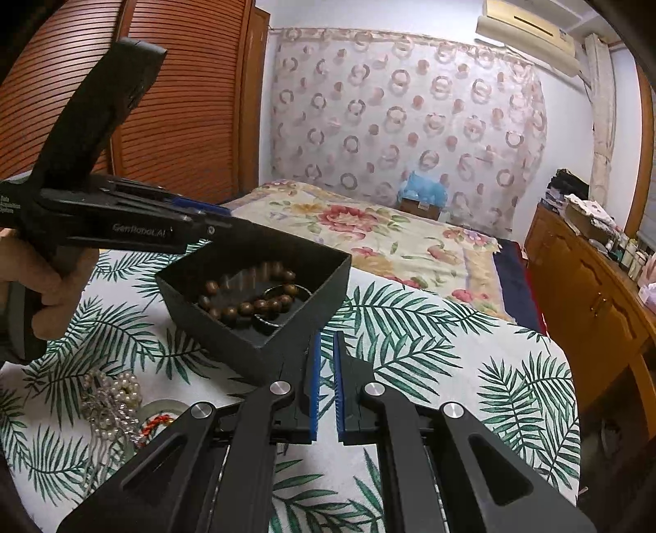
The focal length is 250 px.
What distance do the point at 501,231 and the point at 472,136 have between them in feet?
2.583

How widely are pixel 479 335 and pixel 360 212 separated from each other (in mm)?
1067

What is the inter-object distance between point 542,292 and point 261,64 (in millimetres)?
2829

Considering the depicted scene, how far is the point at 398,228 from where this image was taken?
1135 mm

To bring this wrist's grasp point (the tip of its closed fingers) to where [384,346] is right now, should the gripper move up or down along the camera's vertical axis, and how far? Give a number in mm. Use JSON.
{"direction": "down", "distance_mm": 25}

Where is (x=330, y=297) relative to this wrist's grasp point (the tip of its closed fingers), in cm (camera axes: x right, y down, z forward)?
(0.2, -1.9, 8.3)

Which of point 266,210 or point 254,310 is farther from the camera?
point 266,210

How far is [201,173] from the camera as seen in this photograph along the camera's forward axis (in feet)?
3.399

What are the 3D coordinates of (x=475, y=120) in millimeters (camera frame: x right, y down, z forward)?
(1117, -1175, 1382)

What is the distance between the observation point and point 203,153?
996 millimetres

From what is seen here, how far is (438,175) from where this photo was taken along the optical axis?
175.0 cm

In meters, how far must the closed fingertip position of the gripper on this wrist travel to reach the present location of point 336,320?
0.109

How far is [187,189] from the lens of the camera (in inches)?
38.85

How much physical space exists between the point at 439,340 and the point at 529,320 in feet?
2.408

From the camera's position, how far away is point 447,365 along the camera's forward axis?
19.7 cm

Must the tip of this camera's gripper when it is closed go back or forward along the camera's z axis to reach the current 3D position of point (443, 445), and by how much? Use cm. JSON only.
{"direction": "back", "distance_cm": 7.3}

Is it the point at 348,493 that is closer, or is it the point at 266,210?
the point at 348,493

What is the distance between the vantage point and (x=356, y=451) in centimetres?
13.7

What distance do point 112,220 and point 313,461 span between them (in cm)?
17.3

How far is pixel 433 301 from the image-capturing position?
0.263 metres

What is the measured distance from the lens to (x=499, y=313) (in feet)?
2.248

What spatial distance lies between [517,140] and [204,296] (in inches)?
84.64

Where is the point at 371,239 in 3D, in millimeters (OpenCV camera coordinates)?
(186, -154, 1029)

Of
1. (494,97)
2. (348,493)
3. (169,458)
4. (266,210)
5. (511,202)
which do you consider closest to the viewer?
(169,458)

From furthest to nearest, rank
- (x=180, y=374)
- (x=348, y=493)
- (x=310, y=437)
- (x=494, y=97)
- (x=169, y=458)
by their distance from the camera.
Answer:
(x=494, y=97) > (x=180, y=374) > (x=348, y=493) > (x=310, y=437) > (x=169, y=458)

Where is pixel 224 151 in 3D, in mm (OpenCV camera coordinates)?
(-527, -651, 1122)

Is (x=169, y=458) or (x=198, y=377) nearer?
(x=169, y=458)
